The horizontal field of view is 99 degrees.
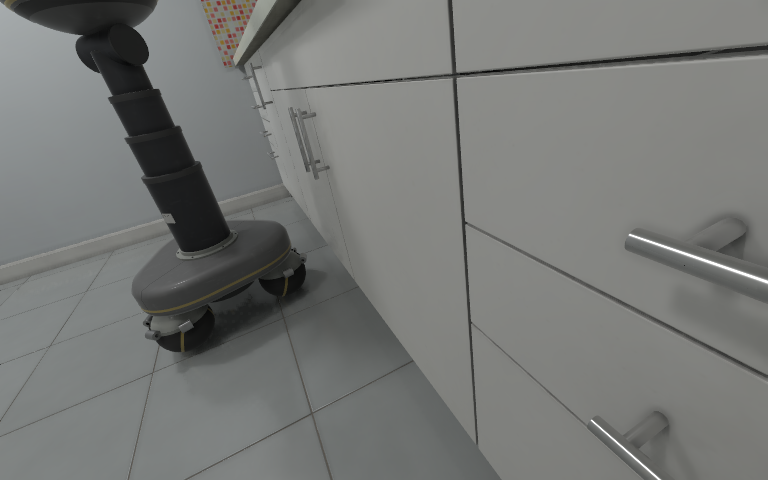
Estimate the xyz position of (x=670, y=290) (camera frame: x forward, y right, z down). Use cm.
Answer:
(18.4, 16.1, 2.8)

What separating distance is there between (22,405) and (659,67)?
5.093 feet

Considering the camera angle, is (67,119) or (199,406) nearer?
(199,406)

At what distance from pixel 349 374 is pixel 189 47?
1905 millimetres

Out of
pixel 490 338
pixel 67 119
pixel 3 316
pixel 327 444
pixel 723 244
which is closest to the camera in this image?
pixel 723 244

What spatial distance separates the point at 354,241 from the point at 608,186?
0.698m

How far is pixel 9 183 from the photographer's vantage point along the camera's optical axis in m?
1.651

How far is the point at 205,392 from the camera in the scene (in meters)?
0.888

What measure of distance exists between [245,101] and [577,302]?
215.0cm

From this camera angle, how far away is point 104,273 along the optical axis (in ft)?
5.503

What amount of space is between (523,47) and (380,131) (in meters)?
0.272

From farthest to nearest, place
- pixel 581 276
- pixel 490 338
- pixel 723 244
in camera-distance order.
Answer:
pixel 490 338
pixel 581 276
pixel 723 244

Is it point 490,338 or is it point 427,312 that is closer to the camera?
point 490,338

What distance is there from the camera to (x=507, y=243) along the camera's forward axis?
0.998ft

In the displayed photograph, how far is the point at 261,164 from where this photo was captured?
2119mm

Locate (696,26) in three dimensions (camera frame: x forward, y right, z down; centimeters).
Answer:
(13.8, 13.2, -9.0)

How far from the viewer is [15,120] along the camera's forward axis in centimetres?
157.8

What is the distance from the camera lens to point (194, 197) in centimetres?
97.4

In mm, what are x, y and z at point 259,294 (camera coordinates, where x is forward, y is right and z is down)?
(1264, -482, 211)

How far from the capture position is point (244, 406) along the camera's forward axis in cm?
82.8

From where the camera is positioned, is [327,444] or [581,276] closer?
[581,276]

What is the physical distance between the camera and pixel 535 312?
0.972ft

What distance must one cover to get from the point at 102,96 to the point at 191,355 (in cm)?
153.0
